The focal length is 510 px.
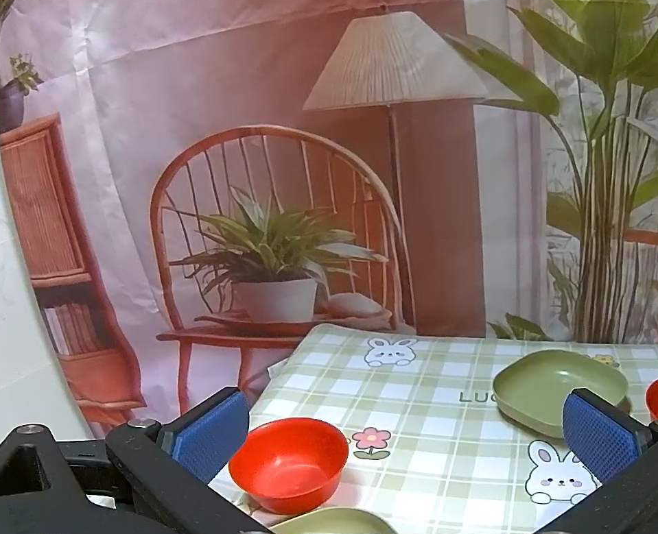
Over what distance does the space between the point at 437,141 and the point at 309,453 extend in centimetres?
40.8

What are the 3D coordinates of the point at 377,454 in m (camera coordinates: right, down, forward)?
(0.046, 0.196, 0.523)

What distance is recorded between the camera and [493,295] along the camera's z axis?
73.2 cm

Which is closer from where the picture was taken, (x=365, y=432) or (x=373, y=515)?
(x=373, y=515)

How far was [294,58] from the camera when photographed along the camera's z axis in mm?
639

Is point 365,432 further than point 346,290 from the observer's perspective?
No

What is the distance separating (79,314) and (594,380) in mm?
874

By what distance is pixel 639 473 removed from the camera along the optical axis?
0.231 ft

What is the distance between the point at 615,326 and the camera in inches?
26.72

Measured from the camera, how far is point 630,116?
55.8 centimetres

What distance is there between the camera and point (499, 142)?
628mm

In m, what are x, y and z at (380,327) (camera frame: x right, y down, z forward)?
(0.080, 0.094, 0.816)

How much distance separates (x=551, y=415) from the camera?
525 mm

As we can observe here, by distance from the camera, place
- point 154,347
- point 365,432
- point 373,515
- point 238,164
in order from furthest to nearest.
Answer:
point 154,347 > point 238,164 > point 365,432 > point 373,515

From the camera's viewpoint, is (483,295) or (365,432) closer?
(365,432)

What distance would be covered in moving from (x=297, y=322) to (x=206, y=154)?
30.3cm

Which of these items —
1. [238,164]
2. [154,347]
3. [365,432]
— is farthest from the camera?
[154,347]

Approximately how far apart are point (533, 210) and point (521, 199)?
0.022 m

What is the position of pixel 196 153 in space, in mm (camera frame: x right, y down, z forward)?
(-194, -161, 729)

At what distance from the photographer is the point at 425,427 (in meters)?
0.555

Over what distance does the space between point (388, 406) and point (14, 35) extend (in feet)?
2.810

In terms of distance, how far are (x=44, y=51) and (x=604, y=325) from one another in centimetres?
98.3

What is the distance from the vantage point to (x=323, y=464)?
0.487 m
